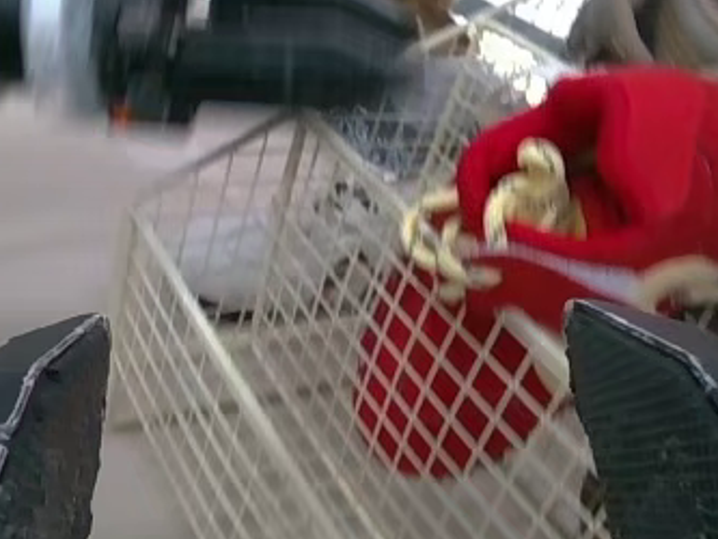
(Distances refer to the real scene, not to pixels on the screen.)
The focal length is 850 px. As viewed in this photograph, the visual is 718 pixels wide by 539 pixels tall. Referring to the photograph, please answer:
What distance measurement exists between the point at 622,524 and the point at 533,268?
12.1 cm

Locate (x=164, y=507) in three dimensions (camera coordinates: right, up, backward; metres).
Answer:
(-0.073, -0.089, -0.312)

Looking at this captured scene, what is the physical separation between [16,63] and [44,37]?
1.21 inches

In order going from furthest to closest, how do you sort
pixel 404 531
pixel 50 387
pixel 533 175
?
pixel 404 531
pixel 533 175
pixel 50 387

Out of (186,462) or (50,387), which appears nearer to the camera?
(50,387)

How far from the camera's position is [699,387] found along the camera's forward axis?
0.077 m

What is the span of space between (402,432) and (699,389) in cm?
22.5

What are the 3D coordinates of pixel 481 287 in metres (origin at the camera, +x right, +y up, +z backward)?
(0.031, -0.005, -0.225)

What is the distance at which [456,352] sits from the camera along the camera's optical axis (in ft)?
0.844

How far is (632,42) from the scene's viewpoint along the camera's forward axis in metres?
0.259

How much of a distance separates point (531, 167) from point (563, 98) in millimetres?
22

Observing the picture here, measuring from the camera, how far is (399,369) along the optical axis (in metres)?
0.281

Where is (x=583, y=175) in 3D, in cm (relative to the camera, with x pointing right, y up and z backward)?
(5.8, 2.5, -22.8)

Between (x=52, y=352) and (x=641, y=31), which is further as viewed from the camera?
(x=641, y=31)

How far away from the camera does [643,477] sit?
87mm

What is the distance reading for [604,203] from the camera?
22.2cm

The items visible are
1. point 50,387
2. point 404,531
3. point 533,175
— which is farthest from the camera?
point 404,531

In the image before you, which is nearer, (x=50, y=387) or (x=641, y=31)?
(x=50, y=387)

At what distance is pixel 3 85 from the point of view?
0.270 m

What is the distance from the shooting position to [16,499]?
6.7 cm

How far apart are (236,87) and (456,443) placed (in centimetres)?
13.3

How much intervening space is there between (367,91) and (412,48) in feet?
0.100

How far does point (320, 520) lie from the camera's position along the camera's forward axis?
0.841 ft
